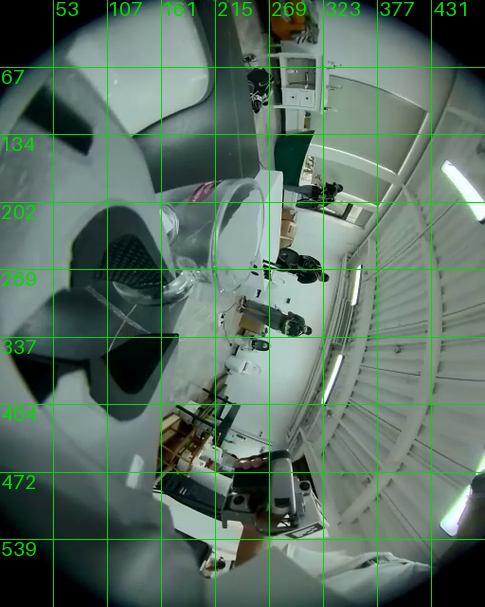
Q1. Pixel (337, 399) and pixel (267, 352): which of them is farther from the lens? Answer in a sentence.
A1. Pixel (267, 352) is further away.

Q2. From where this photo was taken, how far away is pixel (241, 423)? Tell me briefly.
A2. 3.93 m, roughly.

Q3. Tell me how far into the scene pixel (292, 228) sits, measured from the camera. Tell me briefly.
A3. Approximately 3.61 m.

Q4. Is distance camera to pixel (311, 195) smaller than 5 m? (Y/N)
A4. Y

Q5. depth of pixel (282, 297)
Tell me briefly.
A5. Around 4.62 m.

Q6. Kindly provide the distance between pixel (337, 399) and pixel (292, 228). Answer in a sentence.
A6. The distance is about 4.50 m.

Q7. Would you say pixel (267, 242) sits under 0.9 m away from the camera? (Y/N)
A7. N

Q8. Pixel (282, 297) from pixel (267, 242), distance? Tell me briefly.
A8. About 3.37 m apart.

